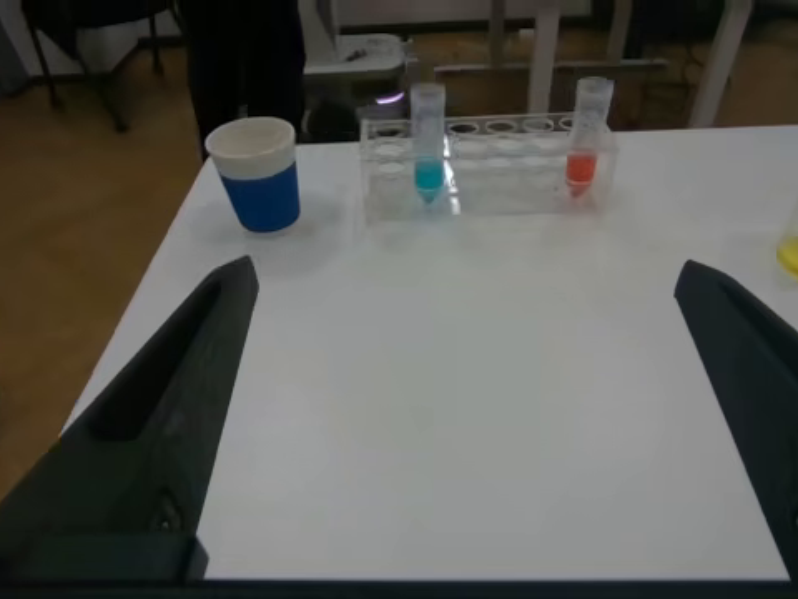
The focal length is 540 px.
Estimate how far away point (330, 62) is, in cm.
202.0
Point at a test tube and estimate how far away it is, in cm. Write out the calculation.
Pixel: (594, 92)
Edge pixels: (572, 192), (597, 77)
Size in the image = √((597 − 572)² + (192 − 77)²) = 118 px
True size ≈ 10.5 cm
Depth = focal length × true size / size in the image = 540 × 10.5 / 118 = 48.1 cm
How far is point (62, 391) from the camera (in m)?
1.288
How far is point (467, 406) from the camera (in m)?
0.371
